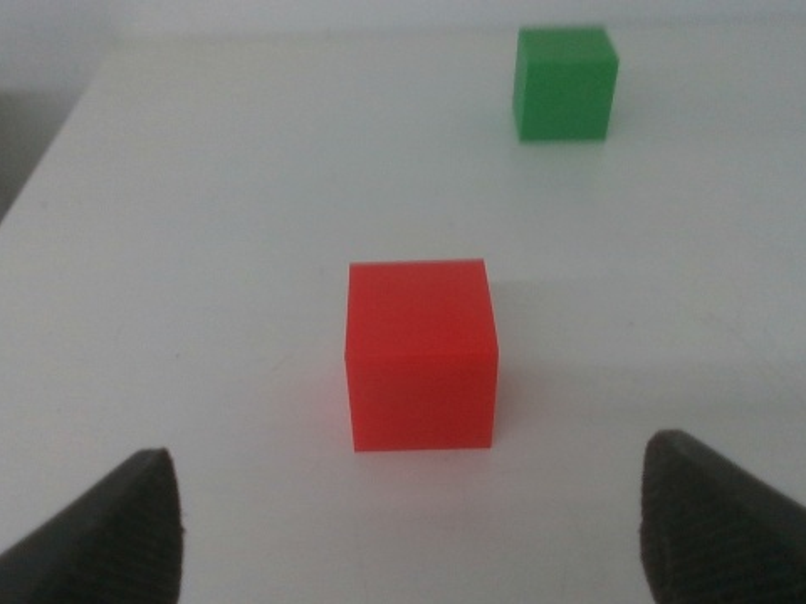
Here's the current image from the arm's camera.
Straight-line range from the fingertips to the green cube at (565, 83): 35.7 centimeters.
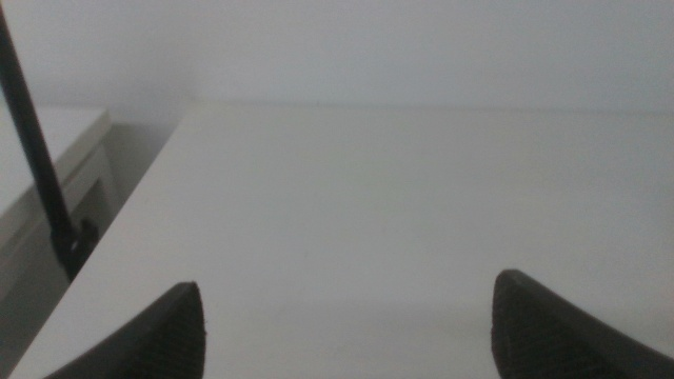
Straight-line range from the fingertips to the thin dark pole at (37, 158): 41.8 centimeters.
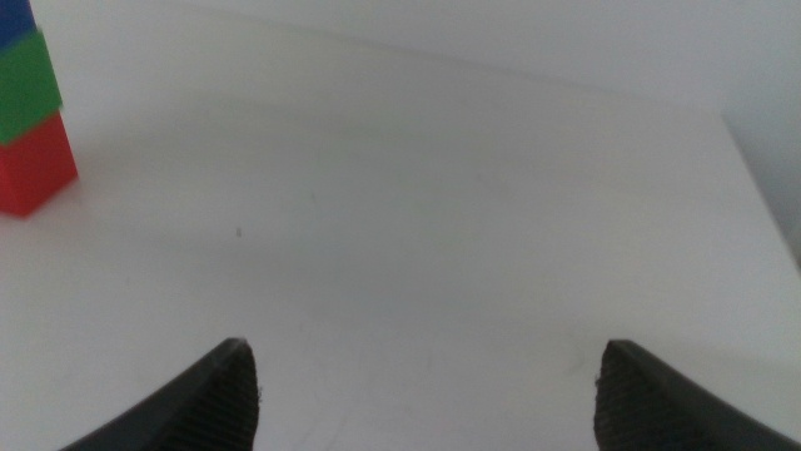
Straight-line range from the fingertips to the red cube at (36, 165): 32.5 centimeters.
